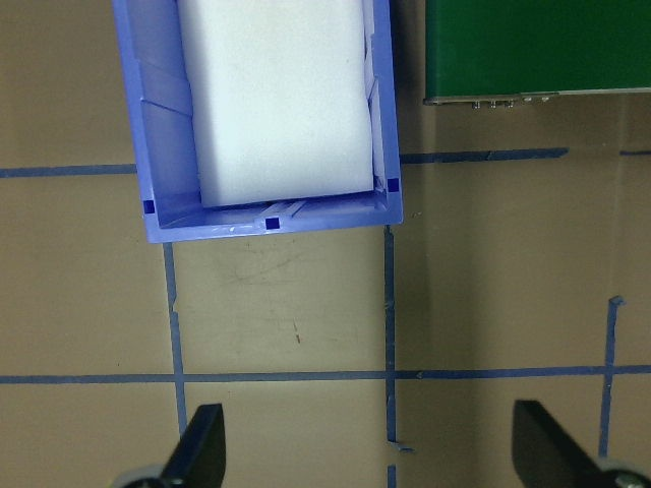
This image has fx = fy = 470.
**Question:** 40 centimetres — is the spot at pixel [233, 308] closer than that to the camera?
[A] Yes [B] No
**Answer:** B

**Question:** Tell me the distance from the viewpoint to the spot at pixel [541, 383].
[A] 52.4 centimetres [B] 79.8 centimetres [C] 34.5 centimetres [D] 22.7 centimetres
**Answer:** A

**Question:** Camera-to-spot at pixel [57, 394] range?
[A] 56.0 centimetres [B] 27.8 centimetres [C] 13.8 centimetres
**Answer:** A

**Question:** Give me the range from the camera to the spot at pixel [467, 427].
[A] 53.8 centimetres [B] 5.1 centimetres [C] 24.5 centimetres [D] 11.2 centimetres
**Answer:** A

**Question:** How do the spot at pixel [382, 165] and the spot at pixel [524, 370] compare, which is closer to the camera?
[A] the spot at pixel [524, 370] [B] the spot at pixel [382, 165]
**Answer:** B

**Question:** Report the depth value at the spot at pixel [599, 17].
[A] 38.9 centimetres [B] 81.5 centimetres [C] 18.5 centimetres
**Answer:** A

